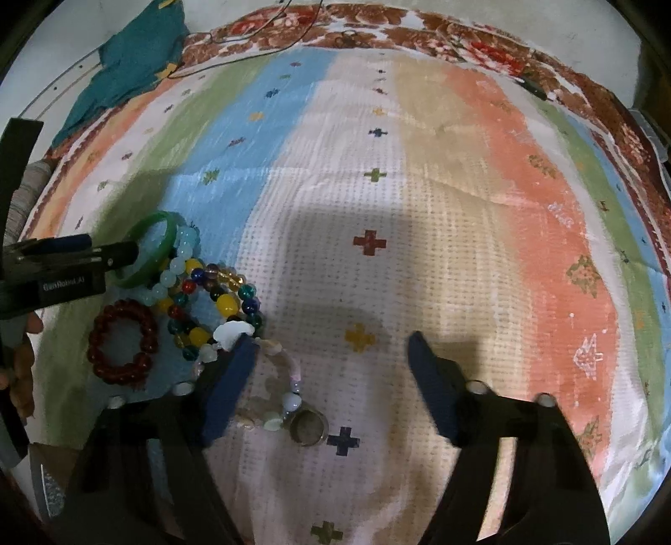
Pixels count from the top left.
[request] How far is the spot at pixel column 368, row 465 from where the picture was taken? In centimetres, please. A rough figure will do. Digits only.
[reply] 10
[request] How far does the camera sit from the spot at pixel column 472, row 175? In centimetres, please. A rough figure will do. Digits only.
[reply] 19
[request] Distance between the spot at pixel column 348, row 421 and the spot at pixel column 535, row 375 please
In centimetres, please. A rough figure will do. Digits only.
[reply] 12
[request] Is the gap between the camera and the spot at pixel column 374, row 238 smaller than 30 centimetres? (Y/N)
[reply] Y
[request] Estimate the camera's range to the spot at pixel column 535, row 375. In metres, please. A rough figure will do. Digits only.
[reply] 0.12
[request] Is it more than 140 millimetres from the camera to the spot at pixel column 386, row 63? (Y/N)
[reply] Y
